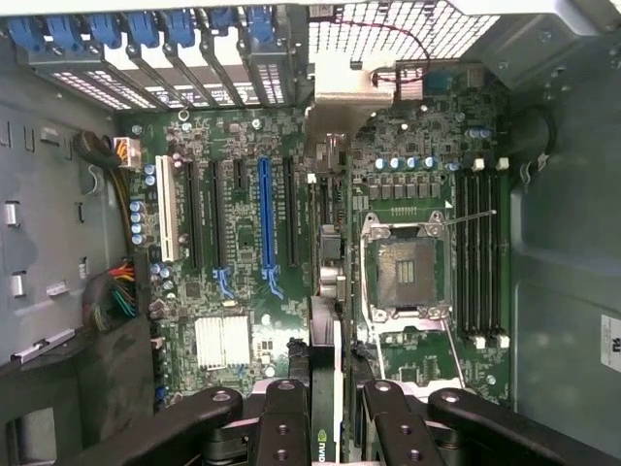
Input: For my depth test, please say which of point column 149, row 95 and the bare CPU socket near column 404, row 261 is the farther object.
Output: the bare CPU socket near column 404, row 261
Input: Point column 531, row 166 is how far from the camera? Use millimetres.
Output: approx. 293 millimetres
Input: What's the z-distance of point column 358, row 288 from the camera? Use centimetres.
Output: approx. 32.7 centimetres
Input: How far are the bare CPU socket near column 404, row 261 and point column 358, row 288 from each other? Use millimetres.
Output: approx. 45 millimetres
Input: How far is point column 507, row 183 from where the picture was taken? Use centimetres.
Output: approx. 32.1 centimetres
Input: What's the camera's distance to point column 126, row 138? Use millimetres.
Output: approx. 296 millimetres
